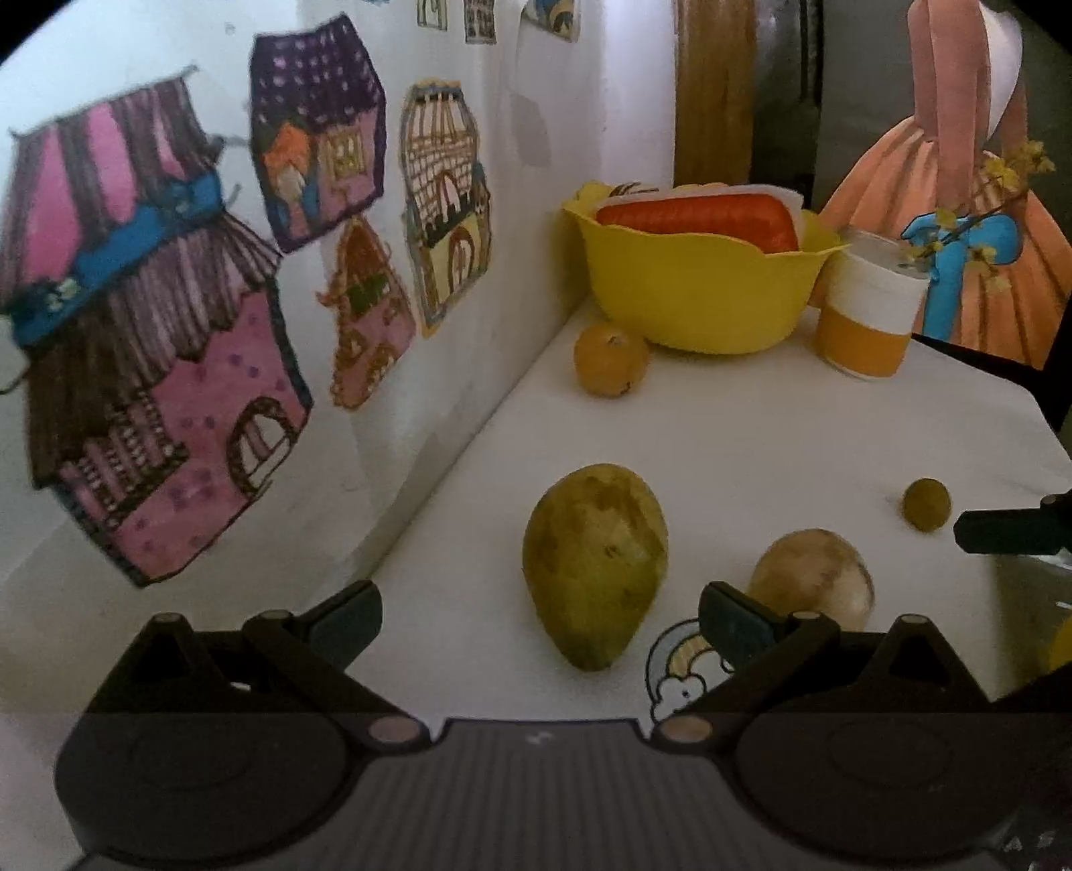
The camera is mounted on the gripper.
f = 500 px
**Teleop here, how wide is the tan fruit located at (612, 358) so I can set the jaws?**
4.5 cm

**Tell me how wide the big yellow fruit located at (593, 555) is.**
4.9 cm

**Is it the tan fruit located at (612, 358) or the small brown ball located at (924, 506) that's farther from the camera?**
the tan fruit

**Give the depth of the big yellow fruit located at (593, 555) relative to the camera.**
15.3 cm

